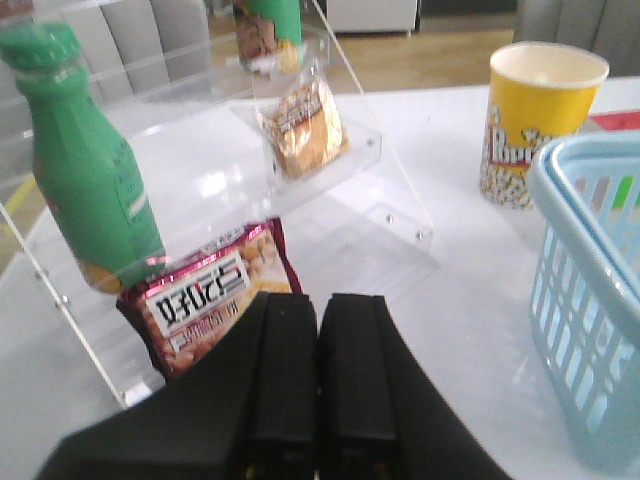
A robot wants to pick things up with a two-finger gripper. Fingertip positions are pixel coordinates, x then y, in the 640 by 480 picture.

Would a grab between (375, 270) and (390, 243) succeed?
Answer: No

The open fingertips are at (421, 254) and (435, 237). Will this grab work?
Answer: Yes

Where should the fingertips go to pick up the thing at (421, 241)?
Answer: [[401, 243], [444, 243]]

